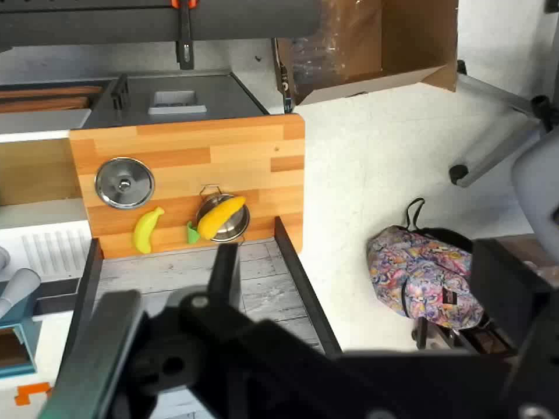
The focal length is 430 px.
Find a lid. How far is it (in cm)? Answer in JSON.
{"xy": [125, 181], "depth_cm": 71.2}
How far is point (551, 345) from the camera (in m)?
0.089
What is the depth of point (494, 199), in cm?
160.4
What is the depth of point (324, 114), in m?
1.304
